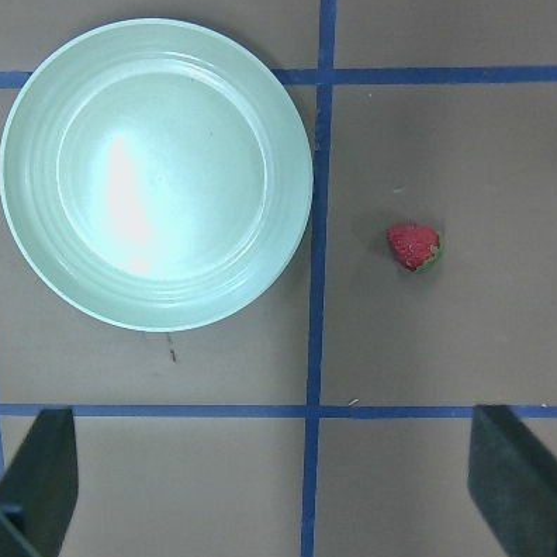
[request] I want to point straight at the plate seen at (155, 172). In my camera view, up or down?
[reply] up
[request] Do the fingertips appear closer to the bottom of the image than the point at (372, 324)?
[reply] yes
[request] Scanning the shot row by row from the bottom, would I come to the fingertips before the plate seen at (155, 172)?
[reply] yes
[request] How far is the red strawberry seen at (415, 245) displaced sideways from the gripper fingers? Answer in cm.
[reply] right 10.4 centimeters
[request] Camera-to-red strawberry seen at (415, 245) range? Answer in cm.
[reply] 42.1 centimeters
